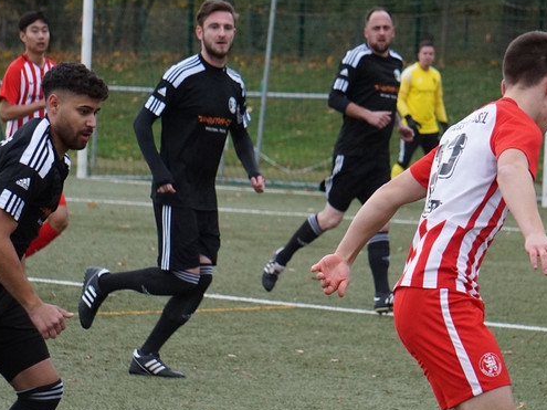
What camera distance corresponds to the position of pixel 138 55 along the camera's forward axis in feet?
158

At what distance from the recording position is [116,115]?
161 ft

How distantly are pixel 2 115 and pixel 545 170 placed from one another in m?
16.9

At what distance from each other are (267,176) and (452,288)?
123 feet

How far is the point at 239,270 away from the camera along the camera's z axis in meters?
23.3

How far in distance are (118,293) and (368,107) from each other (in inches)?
100

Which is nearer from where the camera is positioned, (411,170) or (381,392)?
(411,170)

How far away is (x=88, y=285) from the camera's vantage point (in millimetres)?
15643

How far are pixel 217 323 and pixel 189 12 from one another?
33039mm

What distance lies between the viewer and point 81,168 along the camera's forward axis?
43.2m

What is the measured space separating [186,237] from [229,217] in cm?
1708

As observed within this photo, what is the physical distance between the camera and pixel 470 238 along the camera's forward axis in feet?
26.1

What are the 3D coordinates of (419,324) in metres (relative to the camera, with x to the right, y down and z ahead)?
(0.44, 0.36, 7.86)

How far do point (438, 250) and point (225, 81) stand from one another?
302 inches

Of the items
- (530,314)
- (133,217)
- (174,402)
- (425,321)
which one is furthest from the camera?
(133,217)

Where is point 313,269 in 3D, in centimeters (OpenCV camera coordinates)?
(13, 22, 882)

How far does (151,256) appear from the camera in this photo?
2425 cm

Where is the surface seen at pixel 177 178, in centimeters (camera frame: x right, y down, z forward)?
(-56, -15, 1513)

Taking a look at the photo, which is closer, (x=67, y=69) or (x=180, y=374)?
(x=67, y=69)

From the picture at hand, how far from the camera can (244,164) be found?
16.7 meters

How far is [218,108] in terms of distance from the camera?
15.4 m

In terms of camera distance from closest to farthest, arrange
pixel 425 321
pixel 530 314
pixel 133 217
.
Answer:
pixel 425 321
pixel 530 314
pixel 133 217

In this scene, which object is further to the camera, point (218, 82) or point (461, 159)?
point (218, 82)
